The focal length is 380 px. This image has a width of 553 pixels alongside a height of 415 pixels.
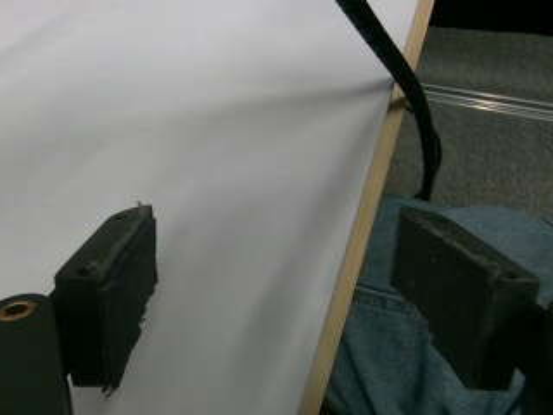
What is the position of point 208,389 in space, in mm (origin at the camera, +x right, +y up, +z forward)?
(-23, -61, 124)

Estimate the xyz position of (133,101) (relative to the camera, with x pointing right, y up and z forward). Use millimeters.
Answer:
(-90, 67, 227)

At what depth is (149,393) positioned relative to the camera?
123 mm

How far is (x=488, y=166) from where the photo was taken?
1.056 metres

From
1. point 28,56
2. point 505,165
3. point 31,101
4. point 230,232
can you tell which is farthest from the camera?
point 505,165

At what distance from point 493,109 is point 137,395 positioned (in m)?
1.336

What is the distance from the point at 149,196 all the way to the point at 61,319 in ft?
0.376

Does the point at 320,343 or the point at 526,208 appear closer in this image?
the point at 320,343

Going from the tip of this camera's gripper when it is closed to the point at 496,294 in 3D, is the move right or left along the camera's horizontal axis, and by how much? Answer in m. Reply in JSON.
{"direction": "right", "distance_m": 0.043}

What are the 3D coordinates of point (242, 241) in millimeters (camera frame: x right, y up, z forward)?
(-15, -15, 161)

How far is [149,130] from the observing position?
20.9 centimetres

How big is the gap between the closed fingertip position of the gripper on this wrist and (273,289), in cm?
4.1

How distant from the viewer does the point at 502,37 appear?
145.1 cm

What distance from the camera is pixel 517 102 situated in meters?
1.219

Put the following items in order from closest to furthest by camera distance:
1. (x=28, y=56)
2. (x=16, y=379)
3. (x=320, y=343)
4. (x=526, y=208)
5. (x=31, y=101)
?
(x=16, y=379) → (x=320, y=343) → (x=31, y=101) → (x=28, y=56) → (x=526, y=208)

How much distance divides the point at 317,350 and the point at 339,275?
0.103ft

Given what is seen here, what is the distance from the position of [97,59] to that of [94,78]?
2.6 centimetres

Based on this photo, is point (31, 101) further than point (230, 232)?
Yes

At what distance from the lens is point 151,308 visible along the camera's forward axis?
0.142m

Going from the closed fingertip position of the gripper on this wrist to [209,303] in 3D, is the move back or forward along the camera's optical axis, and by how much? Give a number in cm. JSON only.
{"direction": "forward", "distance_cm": 3.0}

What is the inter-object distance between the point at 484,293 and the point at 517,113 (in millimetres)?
1333

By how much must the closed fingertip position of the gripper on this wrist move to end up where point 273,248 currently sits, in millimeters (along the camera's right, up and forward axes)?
(0, -10, 45)

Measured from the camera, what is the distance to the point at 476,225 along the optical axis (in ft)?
0.880

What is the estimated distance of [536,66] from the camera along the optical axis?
1333 millimetres

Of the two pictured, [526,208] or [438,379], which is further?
[526,208]

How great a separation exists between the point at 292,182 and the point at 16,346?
140 millimetres

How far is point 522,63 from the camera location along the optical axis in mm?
1349
